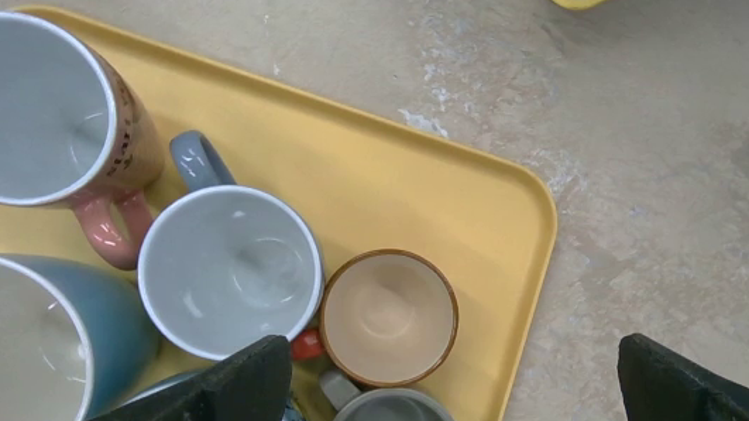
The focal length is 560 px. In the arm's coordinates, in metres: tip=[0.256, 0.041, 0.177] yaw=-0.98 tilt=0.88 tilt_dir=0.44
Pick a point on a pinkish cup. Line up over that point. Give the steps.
Pinkish cup: pixel (76, 136)
Where the gripper would land: (408, 306)
Offset right in the image: about -0.164 m
Offset up in the image: about 0.088 m
Image right, in the arm's axes = (cos(yaw), sin(yaw)) = (cos(-0.98), sin(-0.98)) = (0.557, -0.830)
Image up, in the arm's axes = (-sin(yaw), cos(yaw)) = (0.830, 0.557)
Move = offset right * image right + offset up * image up = -0.164 * (0.557, -0.830) + 0.088 * (0.830, 0.557) = (-0.018, 0.185) m
Goal = tip + move = (0.256, 0.041) + (-0.018, 0.185) = (0.238, 0.226) m
Distance to move = sqrt((-0.018)^2 + 0.185^2) = 0.186 m
Already lined up (within 0.02 m)? 0.186 >= 0.02, so no
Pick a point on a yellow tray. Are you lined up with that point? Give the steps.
Yellow tray: pixel (371, 182)
Where the gripper would land: (408, 306)
Offset right in the image: about -0.019 m
Offset up in the image: about 0.070 m
Image right, in the arm's axes = (cos(yaw), sin(yaw)) = (cos(-0.98), sin(-0.98)) = (0.557, -0.830)
Image up, in the arm's axes = (-sin(yaw), cos(yaw)) = (0.830, 0.557)
Move = offset right * image right + offset up * image up = -0.019 * (0.557, -0.830) + 0.070 * (0.830, 0.557) = (0.048, 0.055) m
Goal = tip + move = (0.256, 0.041) + (0.048, 0.055) = (0.304, 0.096) m
Distance to move = sqrt(0.048^2 + 0.055^2) = 0.073 m
Lined up (within 0.02 m)? 0.073 >= 0.02, so no
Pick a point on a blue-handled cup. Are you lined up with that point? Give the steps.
Blue-handled cup: pixel (230, 263)
Where the gripper would land: (408, 306)
Offset right in the image: about -0.085 m
Offset up in the image: about 0.024 m
Image right, in the arm's axes = (cos(yaw), sin(yaw)) = (cos(-0.98), sin(-0.98)) = (0.557, -0.830)
Image up, in the arm's axes = (-sin(yaw), cos(yaw)) = (0.830, 0.557)
Move = offset right * image right + offset up * image up = -0.085 * (0.557, -0.830) + 0.024 * (0.830, 0.557) = (-0.027, 0.084) m
Goal = tip + move = (0.256, 0.041) + (-0.027, 0.084) = (0.229, 0.125) m
Distance to move = sqrt((-0.027)^2 + 0.084^2) = 0.088 m
Lined up (within 0.02 m)? 0.088 >= 0.02, so no
